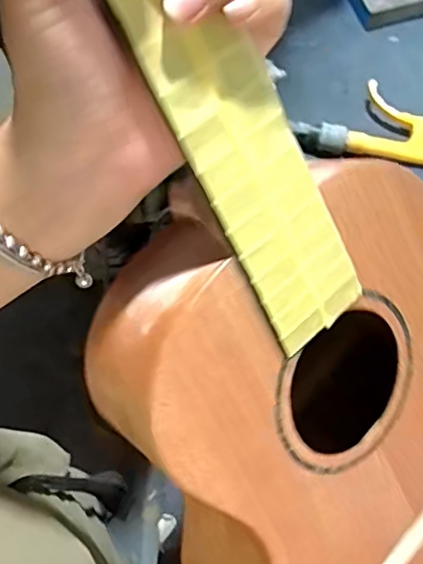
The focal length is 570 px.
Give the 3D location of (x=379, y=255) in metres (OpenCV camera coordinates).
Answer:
(0.076, -0.012, 0.260)

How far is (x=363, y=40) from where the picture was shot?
26.55 inches

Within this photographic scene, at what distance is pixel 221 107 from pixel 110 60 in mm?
41

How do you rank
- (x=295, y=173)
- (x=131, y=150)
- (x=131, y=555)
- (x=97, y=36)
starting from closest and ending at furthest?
(x=97, y=36) < (x=131, y=150) < (x=295, y=173) < (x=131, y=555)

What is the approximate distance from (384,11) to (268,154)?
562mm

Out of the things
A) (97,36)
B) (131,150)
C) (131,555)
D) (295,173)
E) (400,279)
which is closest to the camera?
(97,36)

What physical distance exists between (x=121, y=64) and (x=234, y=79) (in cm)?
3.9

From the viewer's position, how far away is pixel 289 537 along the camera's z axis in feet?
0.831

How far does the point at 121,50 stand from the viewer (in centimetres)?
18.2

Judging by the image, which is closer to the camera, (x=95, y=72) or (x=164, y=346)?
(x=95, y=72)

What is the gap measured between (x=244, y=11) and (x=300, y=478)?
18.9 cm

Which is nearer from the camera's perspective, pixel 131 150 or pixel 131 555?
pixel 131 150

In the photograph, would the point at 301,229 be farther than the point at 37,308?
No

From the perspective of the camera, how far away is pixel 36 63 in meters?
0.167

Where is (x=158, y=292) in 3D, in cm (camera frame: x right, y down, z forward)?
(-2.1, 0.4, 22.6)

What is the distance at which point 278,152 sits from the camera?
0.695 ft

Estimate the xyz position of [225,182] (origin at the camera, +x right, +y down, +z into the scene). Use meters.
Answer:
(0.005, -0.035, 0.202)

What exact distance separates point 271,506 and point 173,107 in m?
0.169

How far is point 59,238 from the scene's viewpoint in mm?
215

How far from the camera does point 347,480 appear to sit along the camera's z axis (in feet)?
0.886

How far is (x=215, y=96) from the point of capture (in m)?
0.195

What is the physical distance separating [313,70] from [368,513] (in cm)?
51.4

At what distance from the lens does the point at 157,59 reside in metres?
0.181
